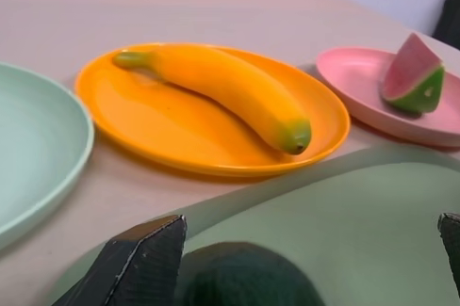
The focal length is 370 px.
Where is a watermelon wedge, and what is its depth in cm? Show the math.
Location: (413, 84)
Edges: (402, 108), (431, 51)
Apparent size = √((431 − 402)² + (108 − 51)²) = 64 px
True size ≈ 5.6 cm
Distance = focal length × true size ÷ apparent size = 370 × 5.6 ÷ 64 = 32.4 cm
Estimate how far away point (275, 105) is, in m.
0.254
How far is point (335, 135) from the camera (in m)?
0.286
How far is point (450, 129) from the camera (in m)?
0.362
